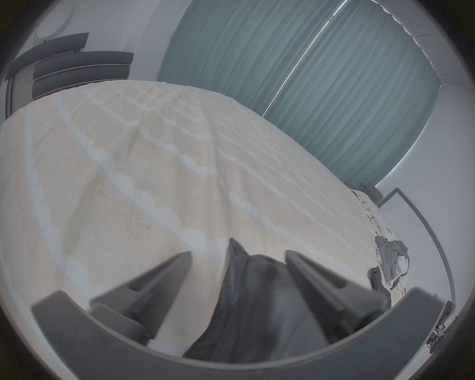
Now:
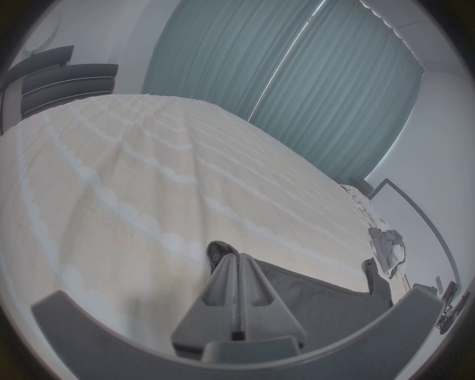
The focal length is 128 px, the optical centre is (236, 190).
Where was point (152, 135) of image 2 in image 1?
[170, 122]
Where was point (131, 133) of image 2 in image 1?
[149, 118]
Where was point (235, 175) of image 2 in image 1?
[255, 170]
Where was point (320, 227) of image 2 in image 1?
[333, 231]
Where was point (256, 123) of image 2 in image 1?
[271, 119]
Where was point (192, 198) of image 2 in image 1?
[214, 191]
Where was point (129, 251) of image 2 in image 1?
[145, 245]
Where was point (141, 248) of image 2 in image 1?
[159, 243]
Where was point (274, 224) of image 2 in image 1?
[292, 224]
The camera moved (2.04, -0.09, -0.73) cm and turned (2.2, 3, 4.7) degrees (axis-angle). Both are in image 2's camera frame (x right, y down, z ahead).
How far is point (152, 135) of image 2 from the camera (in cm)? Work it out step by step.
In image 1: (170, 122)
Lens distortion: too large to triangulate
Estimated depth ≈ 21.2 cm
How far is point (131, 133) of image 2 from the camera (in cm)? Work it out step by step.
In image 1: (149, 118)
Lens distortion: too large to triangulate
Estimated depth ≈ 17.9 cm
